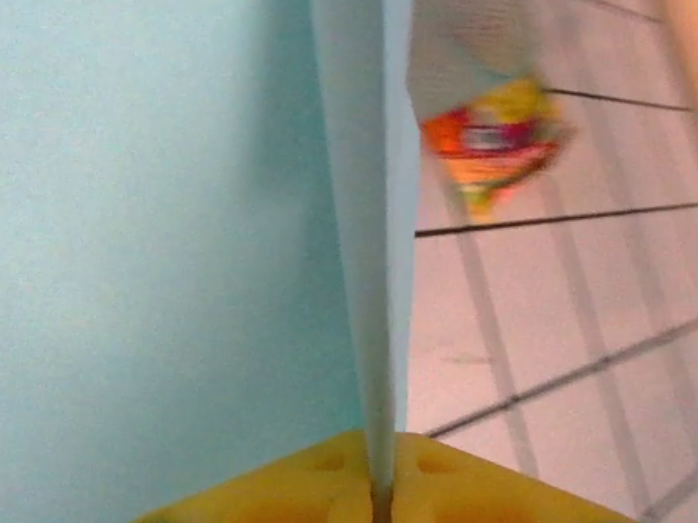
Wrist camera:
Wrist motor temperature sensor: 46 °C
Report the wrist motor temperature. The wrist motor temperature is 46 °C.
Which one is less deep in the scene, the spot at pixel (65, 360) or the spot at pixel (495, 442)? The spot at pixel (65, 360)
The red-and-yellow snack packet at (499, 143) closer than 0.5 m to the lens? Yes
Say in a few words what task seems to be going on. Handling a pale blue panel
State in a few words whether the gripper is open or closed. Closed, or nearly so
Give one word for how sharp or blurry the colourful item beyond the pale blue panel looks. Blurry
